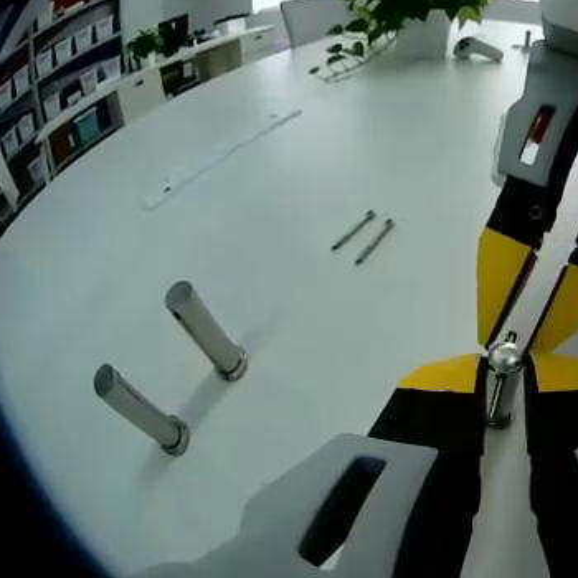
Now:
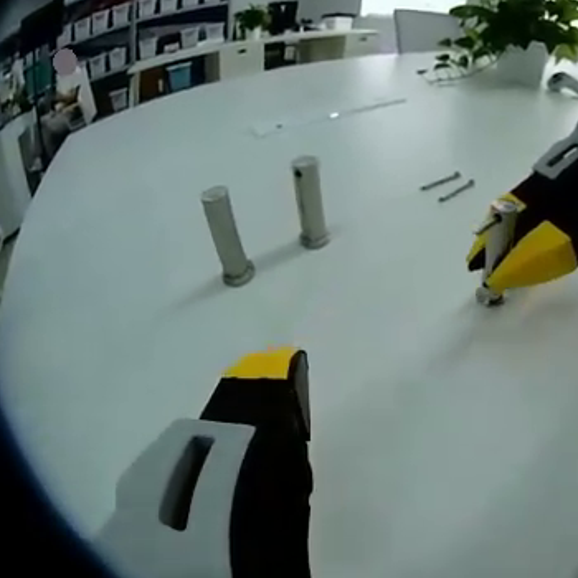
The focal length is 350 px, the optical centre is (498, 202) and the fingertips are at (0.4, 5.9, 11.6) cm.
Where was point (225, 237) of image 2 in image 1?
[138, 415]
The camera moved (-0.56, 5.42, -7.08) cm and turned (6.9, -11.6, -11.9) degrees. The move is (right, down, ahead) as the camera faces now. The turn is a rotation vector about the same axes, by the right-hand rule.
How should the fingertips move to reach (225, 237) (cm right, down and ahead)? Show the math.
Match in image 1: (138, 415)
Lens distortion: too large to triangulate
Depth by eye ≈ 16.8 cm
Right of the camera ≈ -17.1 cm
Down from the camera ≈ 2.2 cm
Offset = (right, down, depth) − fingertips = (-17.1, 2.2, 16.8) − (0.4, 5.9, 11.6) = (-17.5, -3.7, 5.2) cm
Between the fingers? no
